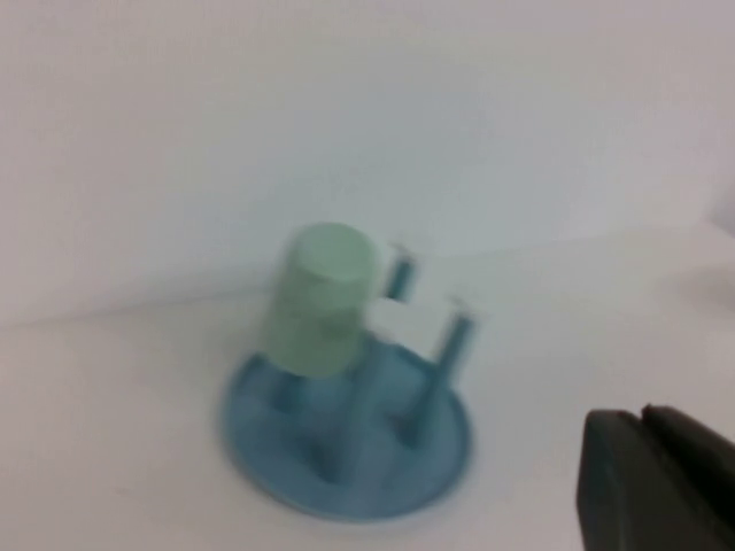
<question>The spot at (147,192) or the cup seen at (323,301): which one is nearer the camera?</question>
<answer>Closer: the cup seen at (323,301)</answer>
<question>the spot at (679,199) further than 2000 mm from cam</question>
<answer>No.</answer>
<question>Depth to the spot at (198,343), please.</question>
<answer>It's roughly 55.4 cm from the lens.</answer>
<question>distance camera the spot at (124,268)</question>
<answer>Roughly 53.5 cm.</answer>
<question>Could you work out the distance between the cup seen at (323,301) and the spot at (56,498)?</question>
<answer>Looks like 19.6 cm.</answer>
